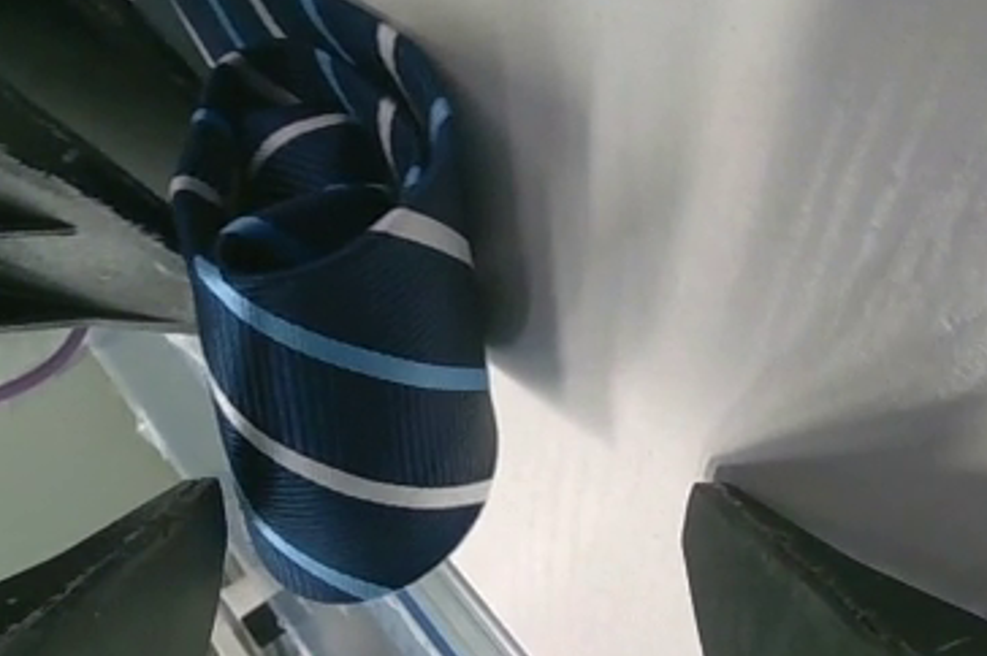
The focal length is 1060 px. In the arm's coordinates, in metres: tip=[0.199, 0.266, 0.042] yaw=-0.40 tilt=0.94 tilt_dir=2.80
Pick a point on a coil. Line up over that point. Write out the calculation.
Coil: pixel (340, 326)
Going straight down, the gripper lands at: (640, 354)
Error right in the picture ≈ -0.018 m
Error up in the picture ≈ 0.020 m
Picture right, in the arm's axes = (cos(yaw), sin(yaw)) = (cos(-0.40), sin(-0.40)) = (0.921, -0.389)
Picture up, in the arm's axes = (-sin(yaw), cos(yaw)) = (0.389, 0.921)
Move = error right × picture right + error up × picture up = -0.018 × (0.921, -0.389) + 0.020 × (0.389, 0.921) = (-0.009, 0.025) m
Target = tip + move = (0.199, 0.266) + (-0.009, 0.025) = (0.190, 0.291) m
Distance to move = √((-0.009)² + 0.025²) = 0.027 m
Lined up to begin with (within 0.02 m)? 0.027 ≥ 0.02, so no
